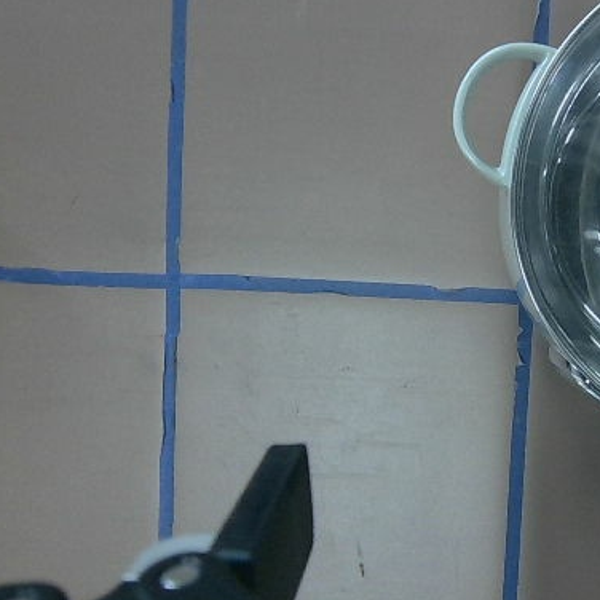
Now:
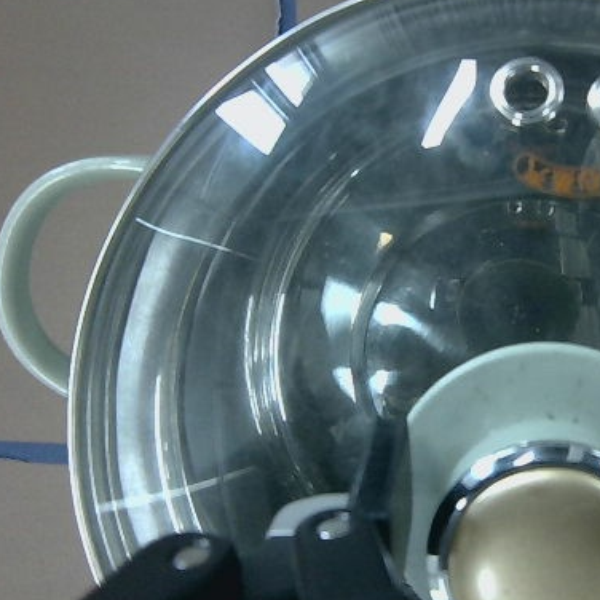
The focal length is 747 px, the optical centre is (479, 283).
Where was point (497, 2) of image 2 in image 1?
out of view
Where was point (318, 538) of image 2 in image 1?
on the gripper
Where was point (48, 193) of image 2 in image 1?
[491, 63]
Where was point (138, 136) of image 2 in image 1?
[441, 75]
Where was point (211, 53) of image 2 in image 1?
[493, 23]
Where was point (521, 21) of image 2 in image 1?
out of view
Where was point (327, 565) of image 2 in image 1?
on the gripper
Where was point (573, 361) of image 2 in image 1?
out of view
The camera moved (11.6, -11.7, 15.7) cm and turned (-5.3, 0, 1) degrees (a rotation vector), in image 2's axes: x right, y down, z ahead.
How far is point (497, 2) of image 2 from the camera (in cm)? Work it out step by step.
Match in image 1: out of view, so can't triangulate
Depth: about 17.5 cm
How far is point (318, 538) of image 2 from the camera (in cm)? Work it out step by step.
Match in image 1: it moves with the camera, so can't triangulate
Depth: about 10.5 cm
